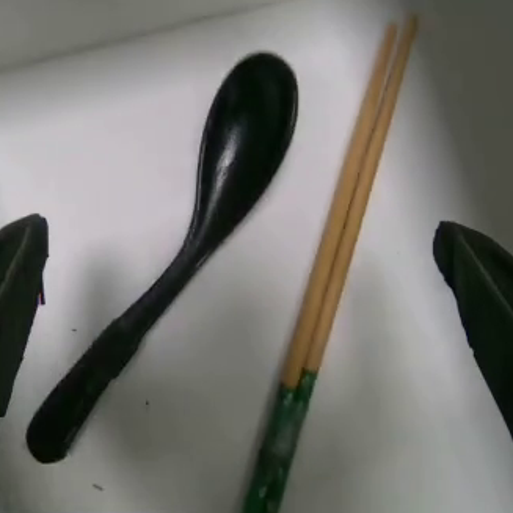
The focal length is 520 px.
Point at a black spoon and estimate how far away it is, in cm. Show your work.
Position in the image: (251, 113)
Opposite edges: (61, 459), (285, 64)
Span in the image = √((285 - 61)² + (459 - 64)²) = 454 px
Real span ≈ 16.8 cm
Distance = focal length × real span / span in the image = 520 × 16.8 / 454 = 19.2 cm
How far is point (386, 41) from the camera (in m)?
0.216
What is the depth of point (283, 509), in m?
0.200
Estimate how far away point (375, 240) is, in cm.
21.2
